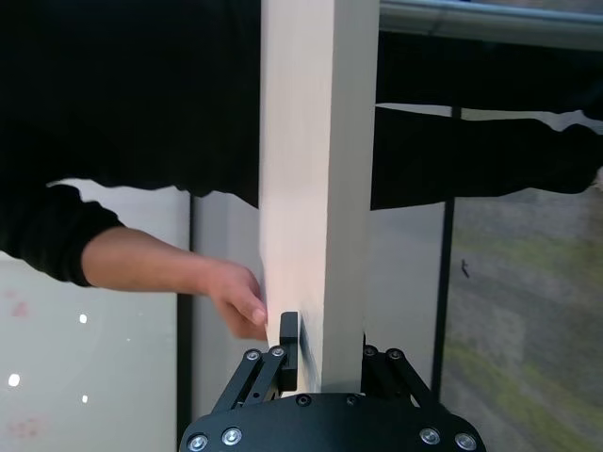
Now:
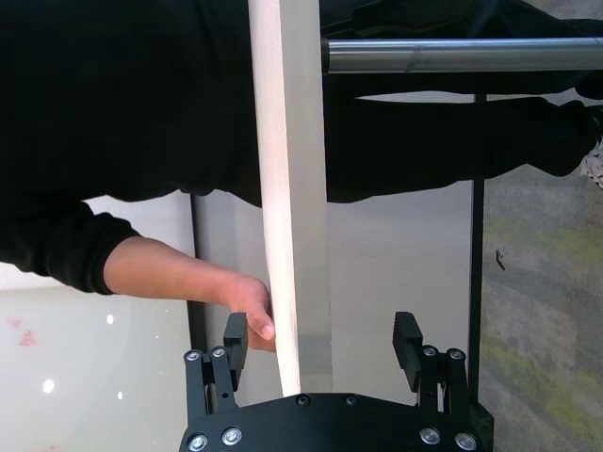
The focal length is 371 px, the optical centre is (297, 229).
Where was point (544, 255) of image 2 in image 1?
[501, 263]
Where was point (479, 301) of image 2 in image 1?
[445, 307]
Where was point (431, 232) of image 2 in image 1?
[406, 240]
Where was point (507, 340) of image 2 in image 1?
[467, 341]
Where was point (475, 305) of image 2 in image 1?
[441, 311]
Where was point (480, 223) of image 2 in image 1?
[449, 235]
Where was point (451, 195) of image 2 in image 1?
[425, 208]
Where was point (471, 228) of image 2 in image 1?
[441, 239]
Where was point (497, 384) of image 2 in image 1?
[458, 384]
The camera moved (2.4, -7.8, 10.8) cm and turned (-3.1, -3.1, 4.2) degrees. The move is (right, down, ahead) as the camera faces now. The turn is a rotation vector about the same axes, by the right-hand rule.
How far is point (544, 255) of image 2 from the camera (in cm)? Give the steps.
In image 1: (501, 263)
Lens distortion: small
Corrected for the turn = (501, 263) rotated by (3.1, 3.1, -4.2) degrees = (529, 227)
Parallax in y = 227 - 255 = -28 px
Pixels from centre = 227 - 229 = -2 px
Depth = (focal length · move down - pixels from centre · move ahead) / parallax = (371 · (-7.8) - (-2) · 10.8) / (-28) = (-2893.8 - (-21.6)) / (-28) = -2872.2 / (-28) = 102.6 cm
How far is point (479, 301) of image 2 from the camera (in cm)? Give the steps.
In image 1: (445, 307)
Lens distortion: small
Corrected for the turn = (445, 307) rotated by (3.1, 3.1, -4.2) degrees = (472, 276)
Parallax in y = 276 - 301 = -25 px
Pixels from centre = 276 - 229 = 47 px
Depth = (focal length · move down - pixels from centre · move ahead) / parallax = (371 · (-7.8) - 47 · 10.8) / (-25) = (-2893.8 - 507.6) / (-25) = -3401.4 / (-25) = 136.1 cm
